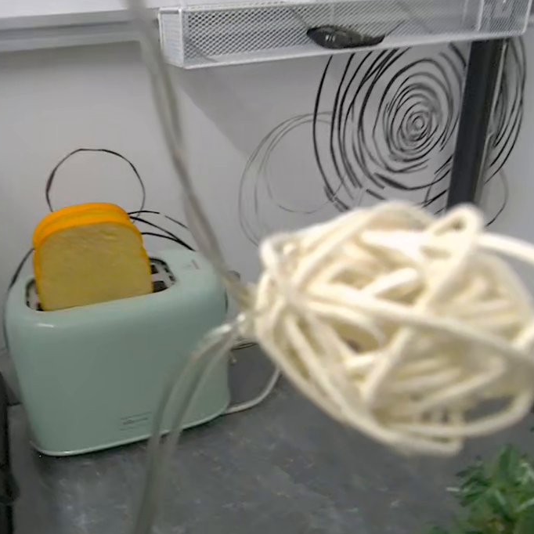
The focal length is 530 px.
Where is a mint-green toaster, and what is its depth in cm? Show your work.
Position in the image: (101, 355)
Edges: (14, 365), (197, 342)
Span in the image = √((197 − 14)² + (365 − 342)²) = 184 px
Actual span ≈ 18.1 cm
Distance from the camera = focal length × actual span ÷ span in the image = 530 × 18.1 ÷ 184 = 52.1 cm
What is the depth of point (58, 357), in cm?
50.1
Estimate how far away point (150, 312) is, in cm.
51.1
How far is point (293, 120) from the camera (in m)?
0.71
